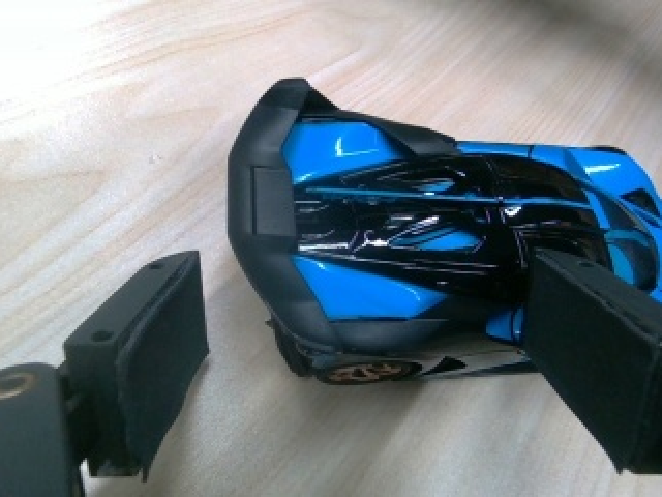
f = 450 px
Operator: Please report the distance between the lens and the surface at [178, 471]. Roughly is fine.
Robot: Around 4in.
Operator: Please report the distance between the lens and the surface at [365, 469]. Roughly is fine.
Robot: Around 4in.
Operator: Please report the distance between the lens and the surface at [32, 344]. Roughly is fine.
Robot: Around 4in.
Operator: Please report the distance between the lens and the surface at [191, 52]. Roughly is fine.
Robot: Around 6in.
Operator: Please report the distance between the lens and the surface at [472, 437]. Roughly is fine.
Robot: Around 4in.
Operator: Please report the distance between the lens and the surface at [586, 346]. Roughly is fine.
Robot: Around 3in.
